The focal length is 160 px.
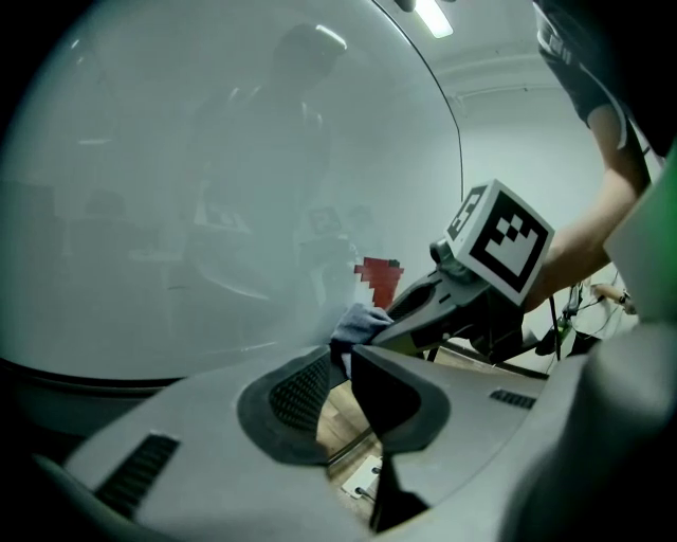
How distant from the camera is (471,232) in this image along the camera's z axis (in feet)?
0.277

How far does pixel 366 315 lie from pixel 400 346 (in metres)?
0.050

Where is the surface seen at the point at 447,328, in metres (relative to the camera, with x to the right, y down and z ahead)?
(0.096, 0.052, 0.120)

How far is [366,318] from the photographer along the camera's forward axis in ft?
0.562

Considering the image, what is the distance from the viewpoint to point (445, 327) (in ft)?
0.394

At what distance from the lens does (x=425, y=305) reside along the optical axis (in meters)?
0.140

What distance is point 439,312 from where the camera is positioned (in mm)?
119

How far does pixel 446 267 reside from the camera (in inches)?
5.54

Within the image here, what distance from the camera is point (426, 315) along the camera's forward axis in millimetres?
128

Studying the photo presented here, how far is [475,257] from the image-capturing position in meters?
0.086

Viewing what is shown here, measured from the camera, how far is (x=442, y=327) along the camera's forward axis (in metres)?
0.121

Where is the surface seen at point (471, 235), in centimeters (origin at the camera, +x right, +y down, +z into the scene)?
(8.5, -2.2, 8.5)

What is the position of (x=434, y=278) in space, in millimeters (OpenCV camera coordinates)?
(105, 11, 162)
